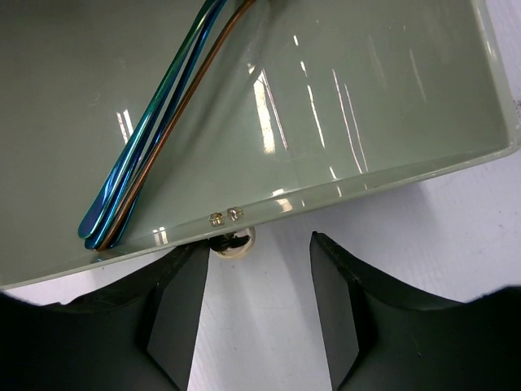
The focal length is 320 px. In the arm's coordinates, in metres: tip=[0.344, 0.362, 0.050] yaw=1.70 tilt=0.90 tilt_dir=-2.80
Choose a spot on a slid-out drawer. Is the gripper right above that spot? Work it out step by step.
Slid-out drawer: at (391, 98)
Spot straight below the gripper: (277, 230)
Error right in the image ~ 0.063 m
Error up in the image ~ 0.072 m
Image right, in the arm's axes = (cos(yaw), sin(yaw)) = (cos(1.70), sin(1.70)) = (-0.129, 0.992)
Image up, in the arm's axes = (-sin(yaw), cos(yaw)) = (-0.992, -0.129)
Move = error right * image right + error up * image up = 0.063 * (-0.129, 0.992) + 0.072 * (-0.992, -0.129) = (-0.080, 0.053) m
New position = tip + move = (0.344, 0.362) + (-0.080, 0.053) = (0.264, 0.415) m
Length of the move = sqrt((-0.080)**2 + 0.053**2) = 0.096 m
Lined up (within 0.02 m)? 0.096 >= 0.02, so no
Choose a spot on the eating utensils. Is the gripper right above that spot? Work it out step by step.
Eating utensils: at (149, 121)
Spot straight below the gripper: (277, 230)
Error right in the image ~ -0.059 m
Error up in the image ~ 0.059 m
Image right, in the arm's axes = (cos(yaw), sin(yaw)) = (cos(1.70), sin(1.70)) = (-0.129, 0.992)
Image up, in the arm's axes = (-sin(yaw), cos(yaw)) = (-0.992, -0.129)
Move = error right * image right + error up * image up = -0.059 * (-0.129, 0.992) + 0.059 * (-0.992, -0.129) = (-0.051, -0.066) m
New position = tip + move = (0.344, 0.362) + (-0.051, -0.066) = (0.293, 0.296) m
Length of the move = sqrt((-0.051)**2 + (-0.066)**2) = 0.083 m
Lined up (within 0.02 m)? 0.083 >= 0.02, so no
